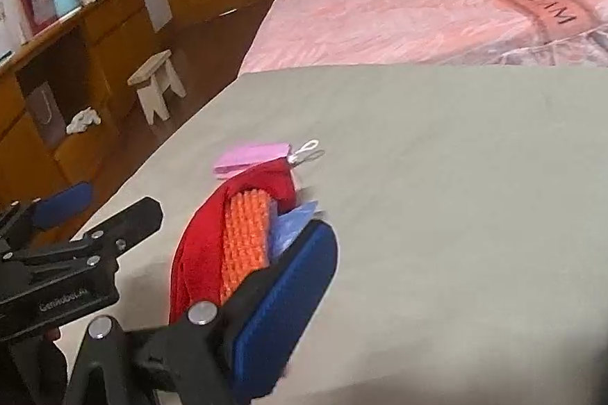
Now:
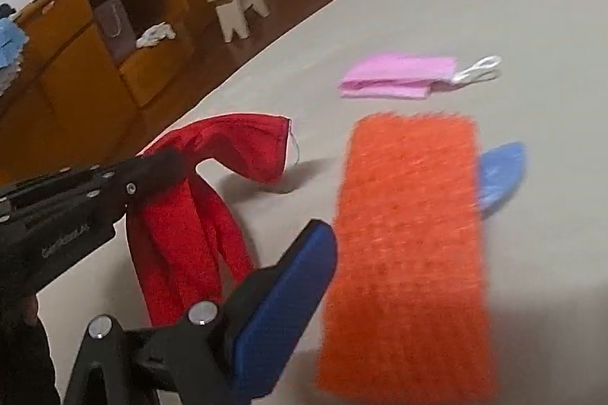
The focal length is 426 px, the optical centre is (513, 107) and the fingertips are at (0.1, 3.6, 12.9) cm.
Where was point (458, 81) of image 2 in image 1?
[292, 161]
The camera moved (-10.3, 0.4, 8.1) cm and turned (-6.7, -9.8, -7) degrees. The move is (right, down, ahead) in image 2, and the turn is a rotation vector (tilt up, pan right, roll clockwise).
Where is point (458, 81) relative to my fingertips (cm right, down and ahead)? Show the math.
In image 1: (292, 161)
Lens distortion: too large to triangulate
Depth by eye: about 30.4 cm
Right of the camera = (x - centre x) * depth / focal length = (458 - 513) * 30.4 / 426 = -3.9 cm
Down from the camera = (y - centre y) * depth / focal length = (81 - 107) * 30.4 / 426 = -1.9 cm
Offset = (right, down, depth) - fingertips = (-3.9, -1.9, 30.4) - (0.1, 3.6, 12.9) = (-4.0, -5.5, 17.5) cm
Between the fingers? no
